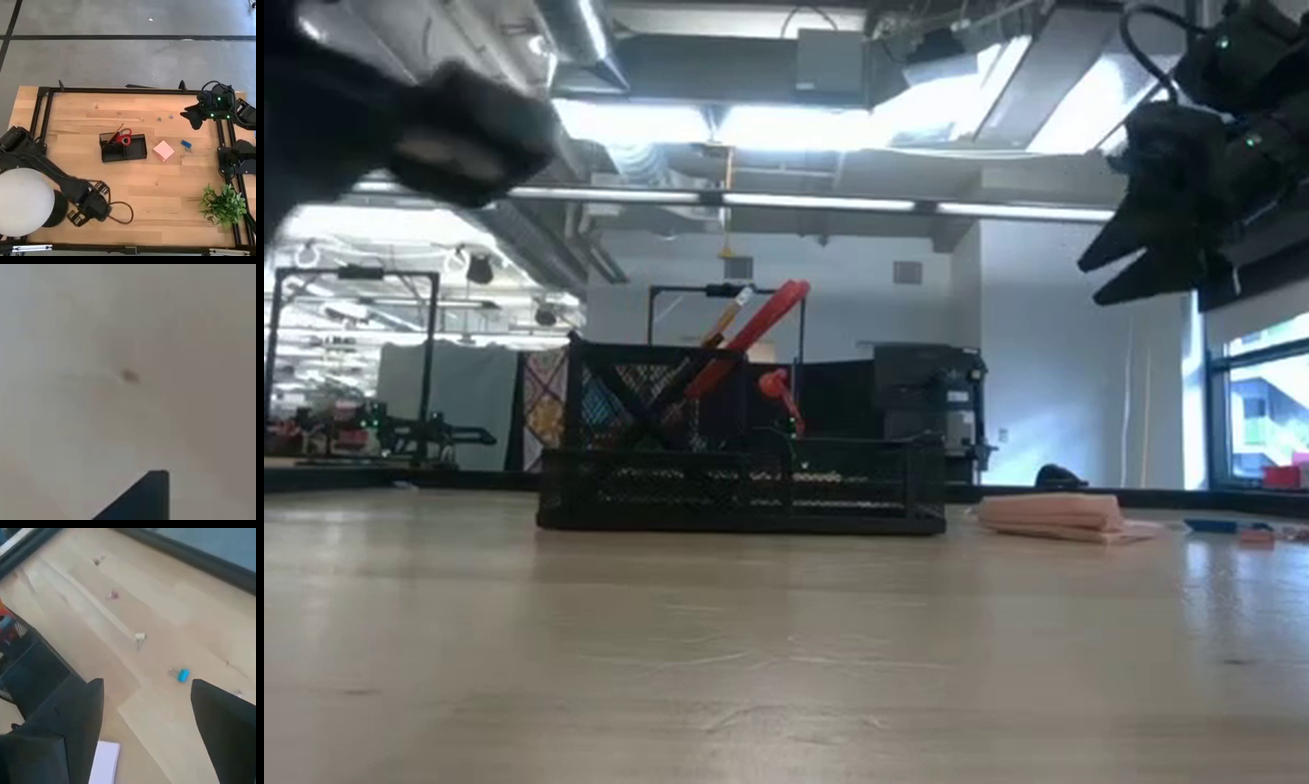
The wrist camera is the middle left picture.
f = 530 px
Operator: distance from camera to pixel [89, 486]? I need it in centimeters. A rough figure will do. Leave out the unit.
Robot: 16
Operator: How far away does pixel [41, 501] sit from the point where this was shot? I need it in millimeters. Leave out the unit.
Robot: 166
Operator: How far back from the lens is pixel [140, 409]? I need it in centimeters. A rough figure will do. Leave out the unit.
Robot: 16
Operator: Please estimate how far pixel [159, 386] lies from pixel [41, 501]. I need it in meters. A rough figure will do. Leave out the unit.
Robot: 0.05
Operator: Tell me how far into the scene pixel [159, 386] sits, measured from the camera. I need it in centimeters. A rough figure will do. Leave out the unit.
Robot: 16
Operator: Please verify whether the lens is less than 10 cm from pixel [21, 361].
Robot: nope
